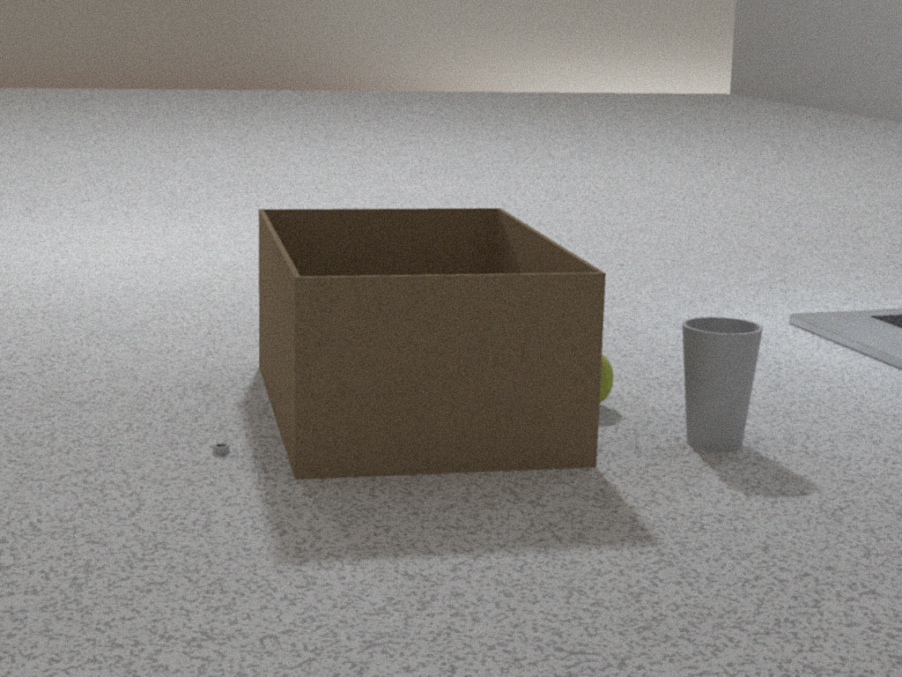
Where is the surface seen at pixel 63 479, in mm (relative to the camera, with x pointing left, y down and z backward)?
(317, 115, -1225)

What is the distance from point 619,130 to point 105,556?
3566 millimetres

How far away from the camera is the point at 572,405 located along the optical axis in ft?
4.176

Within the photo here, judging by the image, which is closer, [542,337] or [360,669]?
[360,669]

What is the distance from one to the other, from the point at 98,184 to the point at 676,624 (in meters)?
2.253

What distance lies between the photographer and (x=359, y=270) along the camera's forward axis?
1.593 metres

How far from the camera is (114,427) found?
4.491 ft

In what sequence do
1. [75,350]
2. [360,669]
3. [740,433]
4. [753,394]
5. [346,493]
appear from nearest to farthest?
[360,669]
[346,493]
[740,433]
[753,394]
[75,350]

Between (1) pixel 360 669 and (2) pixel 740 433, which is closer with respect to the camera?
(1) pixel 360 669

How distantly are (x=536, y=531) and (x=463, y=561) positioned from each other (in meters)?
0.087

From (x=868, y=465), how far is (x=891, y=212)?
168.0 cm

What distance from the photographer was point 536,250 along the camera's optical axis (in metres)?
1.451

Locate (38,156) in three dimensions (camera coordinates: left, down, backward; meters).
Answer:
(0.952, -0.419, -3.450)

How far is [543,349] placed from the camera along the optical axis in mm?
1256

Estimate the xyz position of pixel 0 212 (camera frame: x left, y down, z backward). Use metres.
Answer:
(0.785, -0.219, -2.606)

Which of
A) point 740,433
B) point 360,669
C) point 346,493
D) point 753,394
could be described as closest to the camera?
point 360,669

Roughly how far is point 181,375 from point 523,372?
45.7 centimetres

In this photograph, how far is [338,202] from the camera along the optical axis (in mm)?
2838

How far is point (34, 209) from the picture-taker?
265.6 centimetres

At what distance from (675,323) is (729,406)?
53.9 cm

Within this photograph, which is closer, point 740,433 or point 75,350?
point 740,433

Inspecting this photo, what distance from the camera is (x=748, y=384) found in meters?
1.332

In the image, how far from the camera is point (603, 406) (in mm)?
1480
